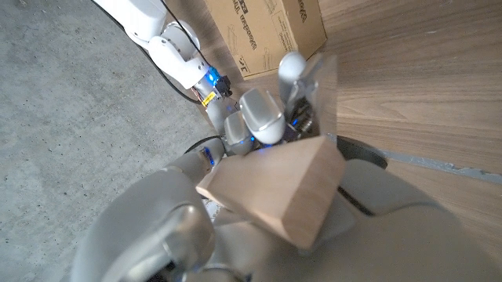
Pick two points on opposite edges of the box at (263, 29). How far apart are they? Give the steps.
True size: about 15.9 cm
Edge pixels: (223, 40), (320, 14)
Size in pixels = sqrt((320 - 223)^2 + (40 - 14)^2) = 100 px
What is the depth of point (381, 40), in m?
0.220
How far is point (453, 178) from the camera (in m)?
0.271
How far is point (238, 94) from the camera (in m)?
0.543
